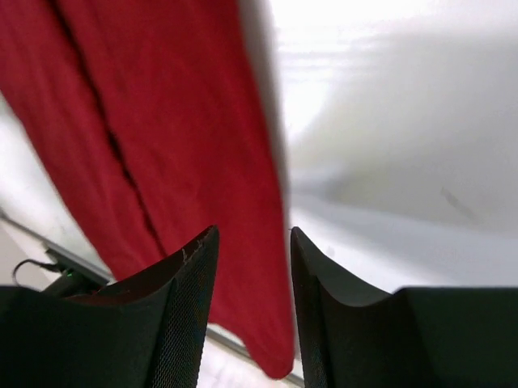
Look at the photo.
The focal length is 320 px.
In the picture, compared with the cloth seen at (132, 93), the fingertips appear lower.
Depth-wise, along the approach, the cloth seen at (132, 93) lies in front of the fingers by 80 mm.
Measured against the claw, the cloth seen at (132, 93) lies left.
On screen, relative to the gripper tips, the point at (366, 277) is lower.
